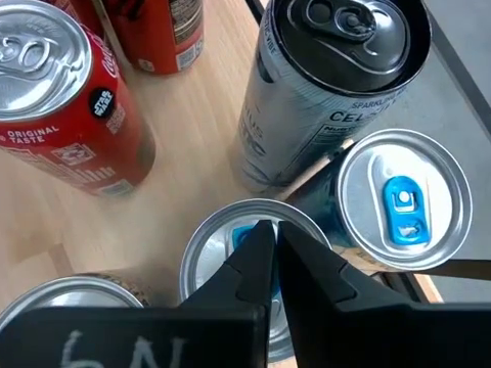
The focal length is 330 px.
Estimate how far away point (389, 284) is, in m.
0.280
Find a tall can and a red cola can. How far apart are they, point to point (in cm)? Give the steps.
Tall can: pixel (386, 199), depth ≈ 11.6 cm
Red cola can: pixel (33, 86), depth ≈ 11.9 cm
Gap across the image ≈ 13.2 cm
Depth gap = 11.9 − 11.6 = 0.3 cm
Straight-line distance = √(gap across the image² + depth gap²) = √(13.2² + 0.3²) = 13.2 cm
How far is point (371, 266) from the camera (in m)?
0.118
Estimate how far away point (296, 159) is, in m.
0.157
